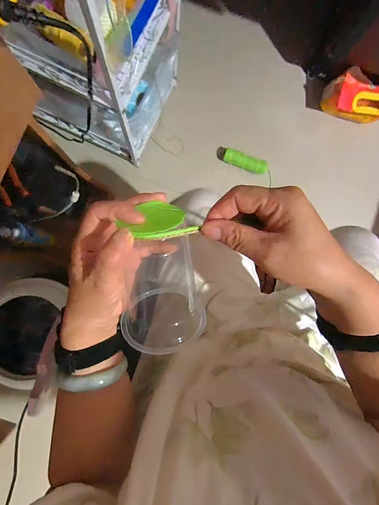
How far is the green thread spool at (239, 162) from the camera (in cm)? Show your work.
Edge pixels: (216, 151), (268, 170)
Real size ≈ 19.3 cm
Size in pixels = √((268 − 216)² + (170 − 151)²) = 55 px
Focal length ≈ 270 px
Depth = focal length × real size ÷ size in pixels = 270 × 19.3 ÷ 55 = 94.7 cm
